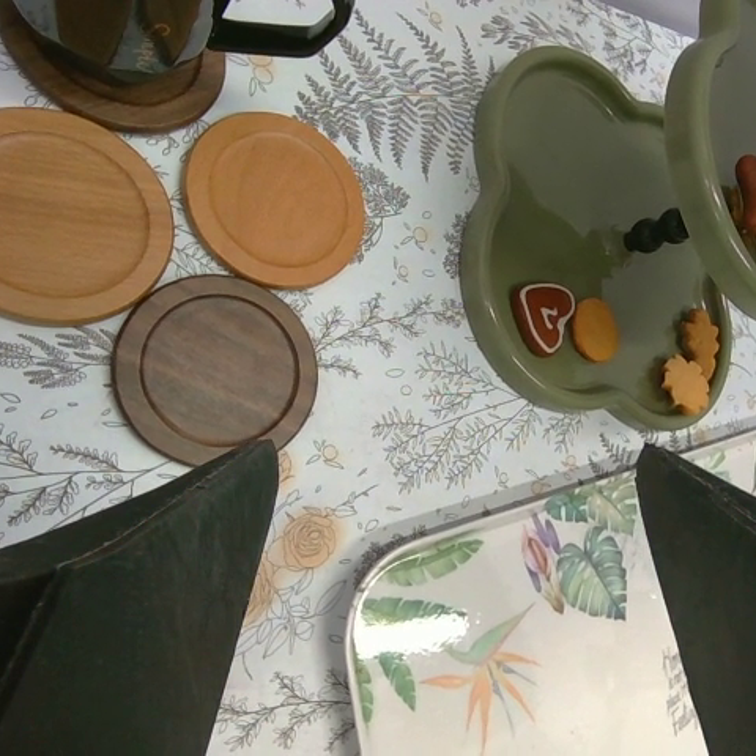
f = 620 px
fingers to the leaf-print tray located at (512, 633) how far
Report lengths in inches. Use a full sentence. The leaf-print tray located at (512, 633) is located 9.5 in from the end effector's fingertips.
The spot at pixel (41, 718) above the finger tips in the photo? No.
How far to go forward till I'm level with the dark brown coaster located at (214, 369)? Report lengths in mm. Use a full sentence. In the gripper's forward direction, the gap from the tips to the dark brown coaster located at (214, 369) measures 101 mm.
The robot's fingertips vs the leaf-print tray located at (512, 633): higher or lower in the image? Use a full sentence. The robot's fingertips are higher in the image.
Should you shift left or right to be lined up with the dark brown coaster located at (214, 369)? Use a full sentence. The dark brown coaster located at (214, 369) is positioned to the gripper's left.
